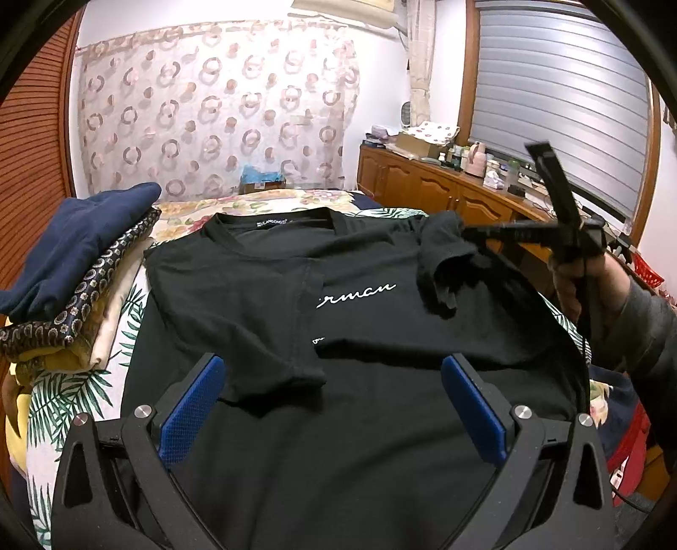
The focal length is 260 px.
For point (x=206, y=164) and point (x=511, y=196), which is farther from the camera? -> point (x=206, y=164)
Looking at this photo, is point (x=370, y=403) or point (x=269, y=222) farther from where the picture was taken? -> point (x=269, y=222)
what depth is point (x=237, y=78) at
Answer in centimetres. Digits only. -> 139.5
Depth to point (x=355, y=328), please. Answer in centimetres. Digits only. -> 24.0
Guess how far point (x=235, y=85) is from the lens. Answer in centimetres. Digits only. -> 142.5
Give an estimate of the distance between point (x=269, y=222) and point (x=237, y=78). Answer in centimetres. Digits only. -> 184.2
